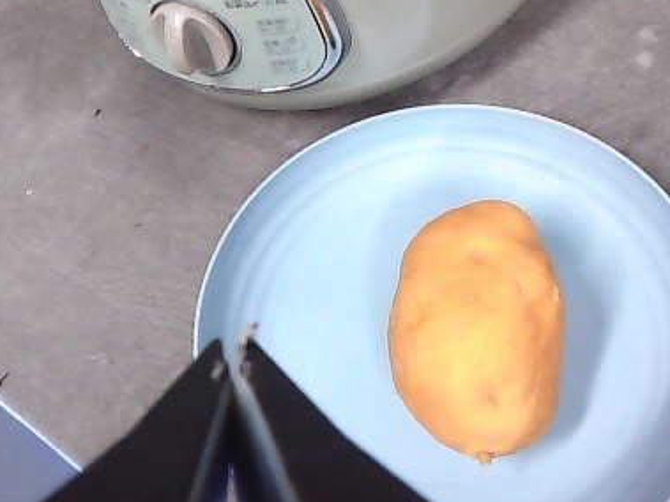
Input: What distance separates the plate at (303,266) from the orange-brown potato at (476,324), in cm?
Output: 10.6
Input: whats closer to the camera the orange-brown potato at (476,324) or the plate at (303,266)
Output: orange-brown potato
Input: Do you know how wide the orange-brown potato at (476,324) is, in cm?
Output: 5.9
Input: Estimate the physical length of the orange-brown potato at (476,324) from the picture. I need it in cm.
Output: 9.0
